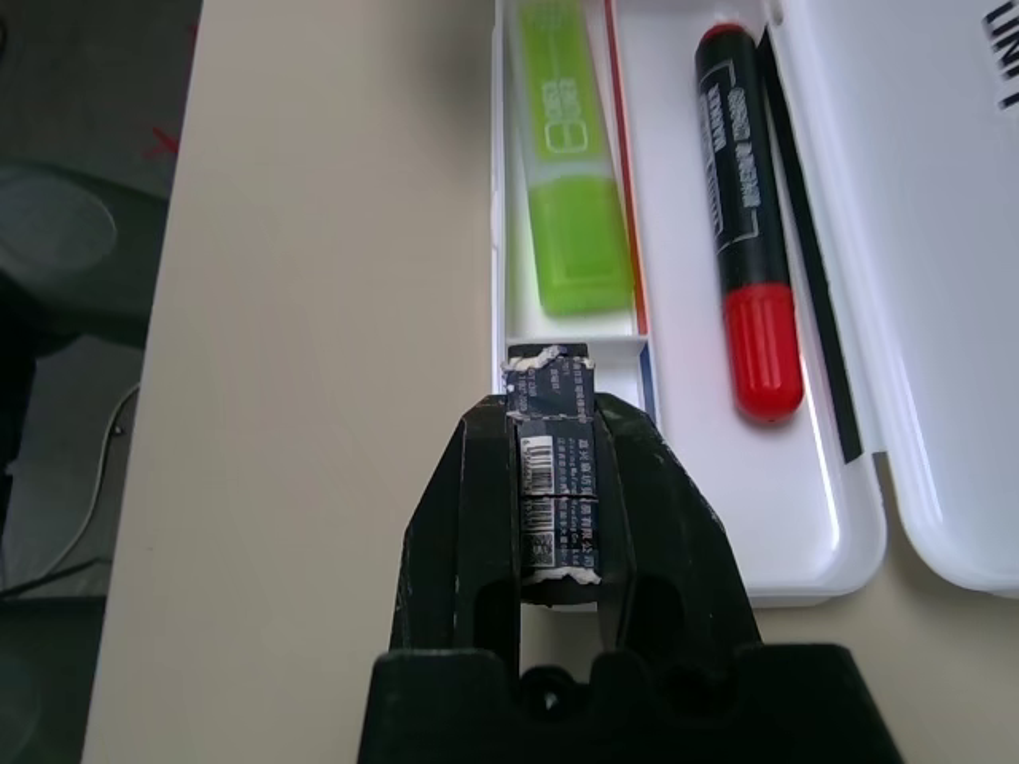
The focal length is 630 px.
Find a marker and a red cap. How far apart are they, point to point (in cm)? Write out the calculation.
Marker: at (734, 126), depth ≈ 17.5 cm
Red cap: at (758, 311), depth ≈ 15.6 cm
Difference across the image ≈ 5.4 cm
Depth difference = 17.5 - 15.6 = 1.9 cm
Distance = sqrt(difference across the image^2 + depth difference^2) = sqrt(5.4^2 + 1.9^2) = 5.7 cm
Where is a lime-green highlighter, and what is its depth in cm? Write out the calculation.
Location: (578, 229)
Edges: (524, 160), (608, 149)
Size in the image = sqrt((608 - 524)^2 + (160 - 149)^2) = 85 px
Real size ≈ 2.4 cm
Distance from the camera = focal length * real size / size in the image = 630 * 2.4 / 85 = 17.8 cm
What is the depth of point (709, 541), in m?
0.081
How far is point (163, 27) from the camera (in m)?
1.222
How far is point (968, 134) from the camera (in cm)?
14.0
